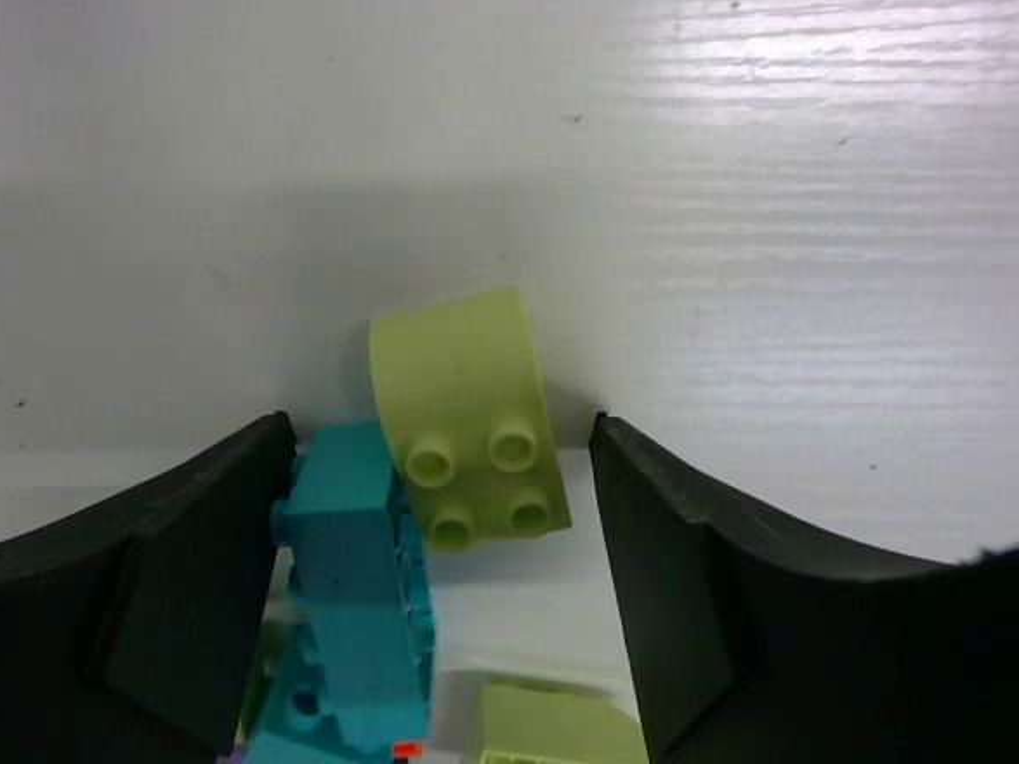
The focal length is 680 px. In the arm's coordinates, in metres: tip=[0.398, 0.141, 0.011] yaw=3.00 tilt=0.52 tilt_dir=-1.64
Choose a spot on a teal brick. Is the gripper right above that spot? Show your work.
Teal brick: at (351, 591)
Spot straight below the gripper: (439, 432)
Gap right in the picture: about -0.015 m
Gap up in the picture: about -0.016 m
Picture right, in the arm's axes = (cos(yaw), sin(yaw)) = (cos(3.00), sin(3.00)) = (-0.990, 0.141)
Picture up, in the arm's axes = (-sin(yaw), cos(yaw)) = (-0.141, -0.990)
Move = gap right * picture right + gap up * picture up = -0.015 * (-0.990, 0.141) + (-0.016) * (-0.141, -0.990) = (0.017, 0.014) m
New position = tip + move = (0.398, 0.141) + (0.017, 0.014) = (0.415, 0.155) m
Distance to move = sqrt(0.017^2 + 0.014^2) = 0.022 m
Lined up (within 0.02 m)? 0.022 >= 0.02, so no
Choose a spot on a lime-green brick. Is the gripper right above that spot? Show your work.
Lime-green brick: at (467, 426)
Spot straight below the gripper: (439, 432)
Gap right in the picture: about 0.007 m
Gap up in the picture: about 0.014 m
Picture right, in the arm's axes = (cos(yaw), sin(yaw)) = (cos(3.00), sin(3.00)) = (-0.990, 0.141)
Picture up, in the arm's axes = (-sin(yaw), cos(yaw)) = (-0.141, -0.990)
Move = gap right * picture right + gap up * picture up = 0.007 * (-0.990, 0.141) + 0.014 * (-0.141, -0.990) = (-0.009, -0.013) m
New position = tip + move = (0.398, 0.141) + (-0.009, -0.013) = (0.389, 0.128) m
Distance to move = sqrt((-0.009)^2 + (-0.013)^2) = 0.016 m
Lined up (within 0.02 m)? 0.016 < 0.02, so yes
